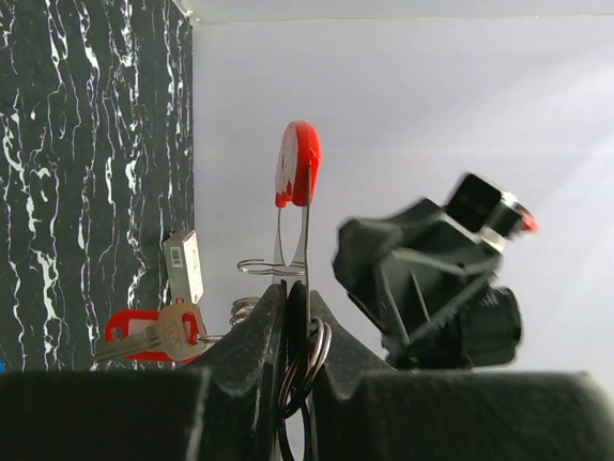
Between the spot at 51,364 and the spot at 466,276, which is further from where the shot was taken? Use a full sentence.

Ranking the spot at 466,276 and the spot at 51,364 by depth, the farther comes out as the spot at 51,364.

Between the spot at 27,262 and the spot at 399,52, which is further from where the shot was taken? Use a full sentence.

Ranking the spot at 399,52 and the spot at 27,262 by depth, the farther comes out as the spot at 399,52.

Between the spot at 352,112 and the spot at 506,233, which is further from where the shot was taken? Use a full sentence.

Ranking the spot at 506,233 and the spot at 352,112 by depth, the farther comes out as the spot at 352,112.

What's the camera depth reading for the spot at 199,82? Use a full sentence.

The estimated depth of the spot at 199,82 from the camera is 79.2 cm.

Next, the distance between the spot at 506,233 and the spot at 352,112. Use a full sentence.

The spot at 506,233 and the spot at 352,112 are 48.6 cm apart.

